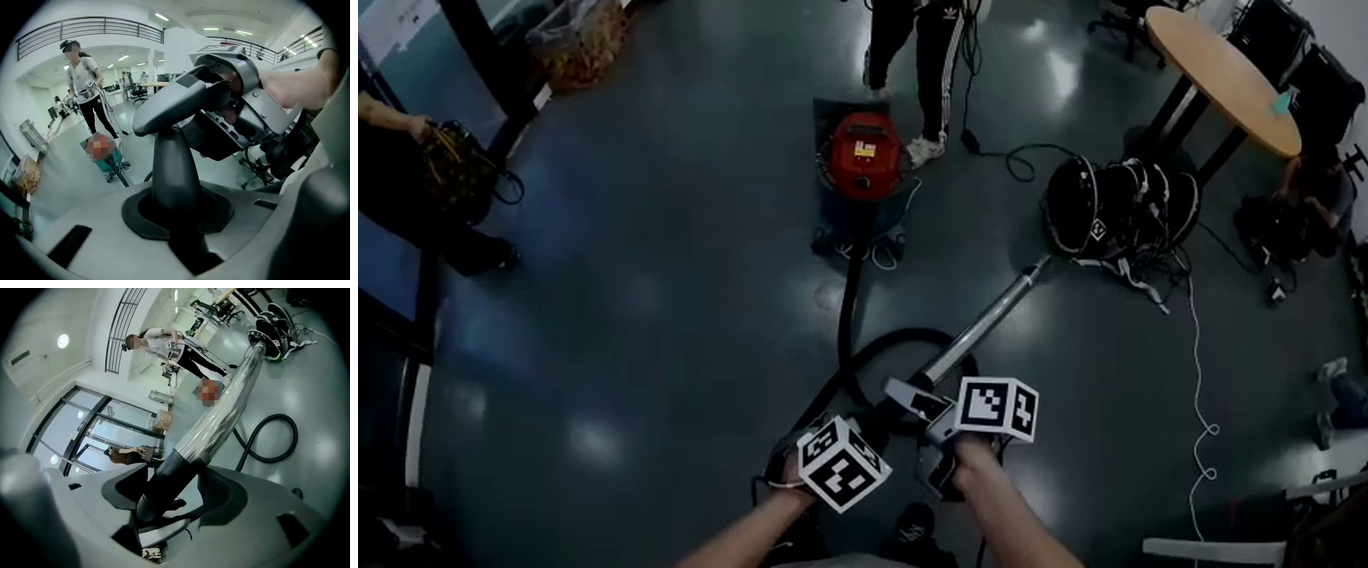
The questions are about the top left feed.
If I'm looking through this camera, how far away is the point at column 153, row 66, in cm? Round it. Relative to the camera, the point at column 153, row 66 sits at a depth of 324 centimeters.
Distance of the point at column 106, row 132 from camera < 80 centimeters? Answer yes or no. no
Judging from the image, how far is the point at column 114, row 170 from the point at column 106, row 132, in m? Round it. As the crow flies, the point at column 114, row 170 to the point at column 106, row 132 is 1.28 meters.
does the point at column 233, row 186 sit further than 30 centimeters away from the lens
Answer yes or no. yes
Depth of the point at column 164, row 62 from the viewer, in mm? The camera is separated from the point at column 164, row 62 by 3564 millimeters.
